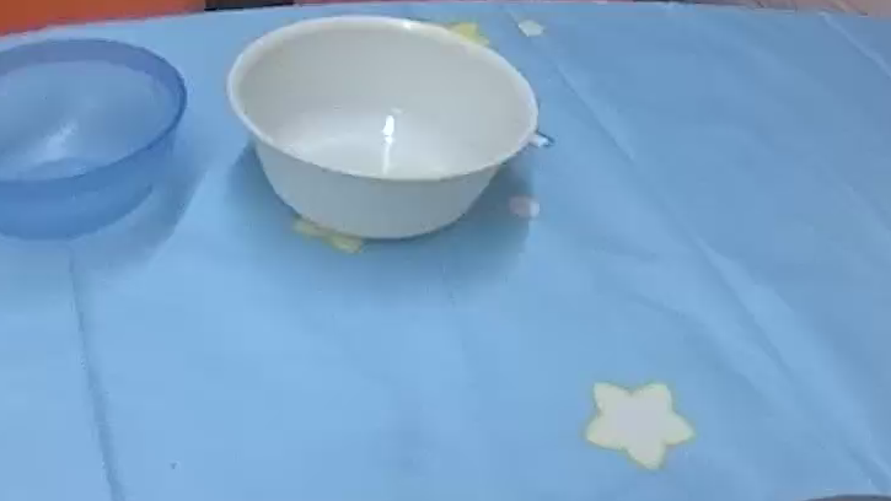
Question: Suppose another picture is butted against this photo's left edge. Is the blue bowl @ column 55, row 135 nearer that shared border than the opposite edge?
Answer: yes

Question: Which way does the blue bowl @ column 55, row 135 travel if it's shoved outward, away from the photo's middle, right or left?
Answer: left

